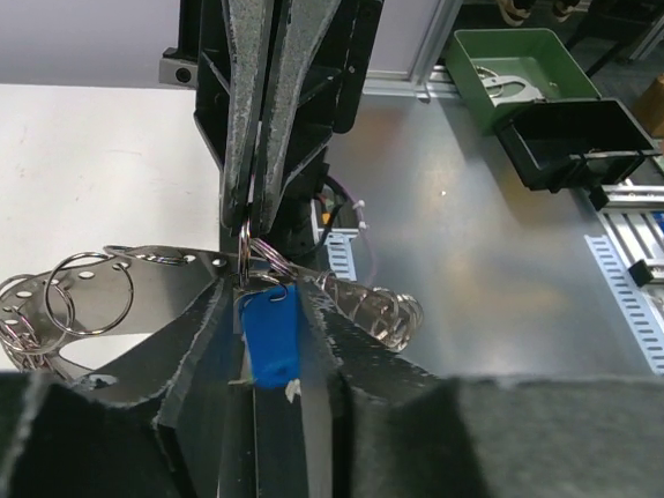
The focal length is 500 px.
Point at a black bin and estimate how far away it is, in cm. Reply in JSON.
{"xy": [566, 140], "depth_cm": 78.0}
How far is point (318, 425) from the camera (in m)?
0.09
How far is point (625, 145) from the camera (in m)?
0.72
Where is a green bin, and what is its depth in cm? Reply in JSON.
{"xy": [522, 52], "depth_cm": 89.2}
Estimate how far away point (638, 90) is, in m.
2.32
